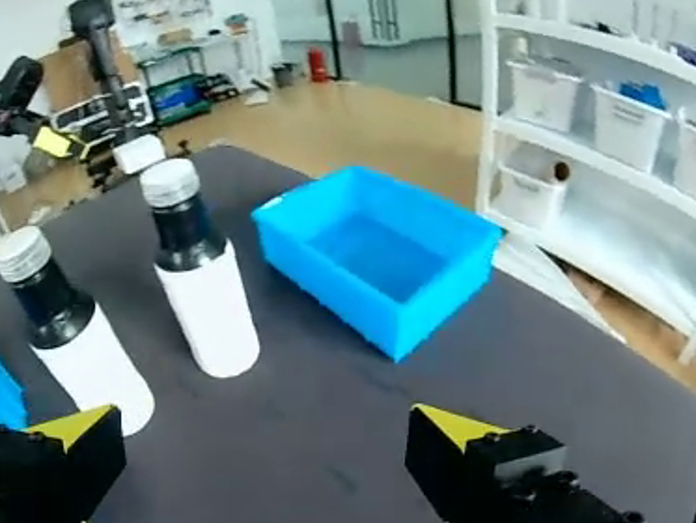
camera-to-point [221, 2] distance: 392.7 cm
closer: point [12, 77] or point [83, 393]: Point [83, 393]
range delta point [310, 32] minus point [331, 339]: 389.5 cm
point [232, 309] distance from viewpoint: 31.0 cm
